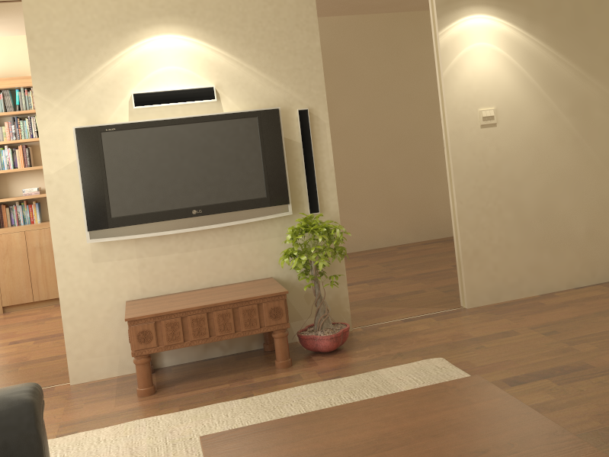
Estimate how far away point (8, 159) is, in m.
7.228
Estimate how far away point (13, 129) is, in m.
7.252
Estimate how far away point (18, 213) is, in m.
7.301
